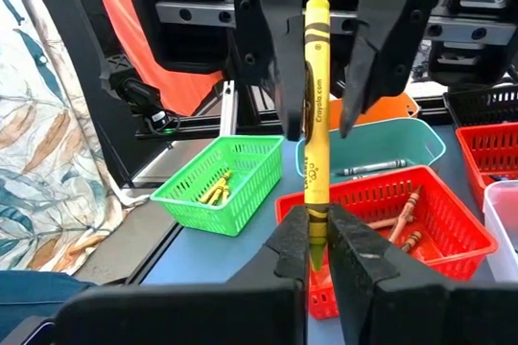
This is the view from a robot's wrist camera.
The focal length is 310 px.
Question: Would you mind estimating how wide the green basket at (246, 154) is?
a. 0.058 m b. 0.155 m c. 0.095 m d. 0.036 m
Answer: b

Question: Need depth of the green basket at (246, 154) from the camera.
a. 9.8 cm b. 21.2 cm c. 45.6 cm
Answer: c

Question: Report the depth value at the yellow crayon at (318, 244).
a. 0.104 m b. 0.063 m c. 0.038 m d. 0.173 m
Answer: a

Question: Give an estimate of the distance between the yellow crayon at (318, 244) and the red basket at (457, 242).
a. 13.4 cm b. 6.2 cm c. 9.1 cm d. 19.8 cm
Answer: d

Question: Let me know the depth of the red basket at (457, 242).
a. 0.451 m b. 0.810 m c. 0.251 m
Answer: c

